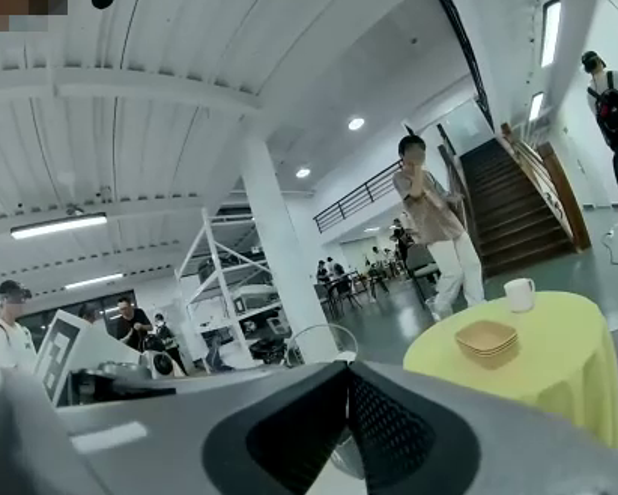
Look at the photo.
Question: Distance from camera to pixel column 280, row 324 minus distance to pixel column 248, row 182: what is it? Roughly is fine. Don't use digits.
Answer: Seventy-two centimetres

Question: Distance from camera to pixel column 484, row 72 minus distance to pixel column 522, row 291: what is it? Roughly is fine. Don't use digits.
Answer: One hundred fifty-six centimetres

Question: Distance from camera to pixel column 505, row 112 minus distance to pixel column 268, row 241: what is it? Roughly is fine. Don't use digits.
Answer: Sixty-eight centimetres

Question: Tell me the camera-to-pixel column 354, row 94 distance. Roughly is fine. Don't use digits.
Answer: Five hundred seventy centimetres

